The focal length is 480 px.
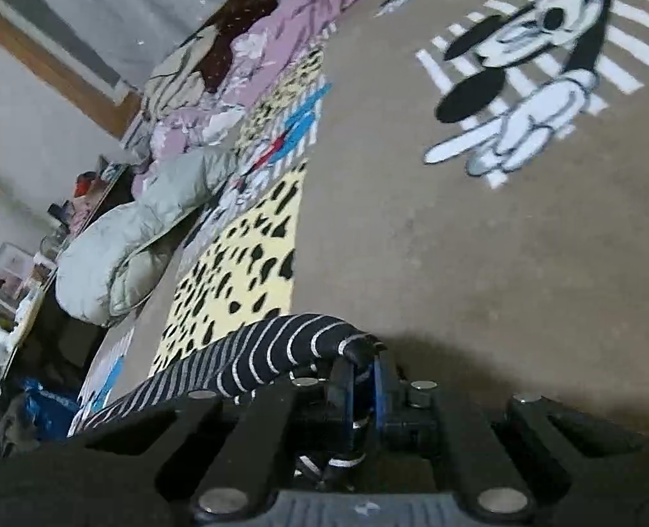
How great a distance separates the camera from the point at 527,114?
0.266 meters

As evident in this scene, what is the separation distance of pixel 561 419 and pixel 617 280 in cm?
11.2

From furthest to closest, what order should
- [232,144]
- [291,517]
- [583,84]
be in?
1. [232,144]
2. [583,84]
3. [291,517]

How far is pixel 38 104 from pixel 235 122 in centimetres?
119.6

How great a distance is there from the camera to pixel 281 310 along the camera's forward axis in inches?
14.86

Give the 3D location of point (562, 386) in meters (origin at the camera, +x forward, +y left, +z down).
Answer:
(0.157, -0.087, 0.047)

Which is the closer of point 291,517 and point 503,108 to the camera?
point 291,517

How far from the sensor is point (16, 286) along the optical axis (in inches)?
68.77

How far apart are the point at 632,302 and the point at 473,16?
38.2 cm

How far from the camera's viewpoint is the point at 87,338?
1.921 metres

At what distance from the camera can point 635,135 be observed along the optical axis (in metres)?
0.187

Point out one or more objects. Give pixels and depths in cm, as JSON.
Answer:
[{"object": "blanket", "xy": [559, 266], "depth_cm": 18.8}]

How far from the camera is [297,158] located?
0.583m

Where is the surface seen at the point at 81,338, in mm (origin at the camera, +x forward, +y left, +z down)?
(1815, 1034, 321)

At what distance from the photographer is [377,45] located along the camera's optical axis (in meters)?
0.632

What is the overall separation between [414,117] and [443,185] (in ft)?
0.389

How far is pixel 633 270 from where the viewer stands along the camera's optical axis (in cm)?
15.7

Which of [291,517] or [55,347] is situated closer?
[291,517]
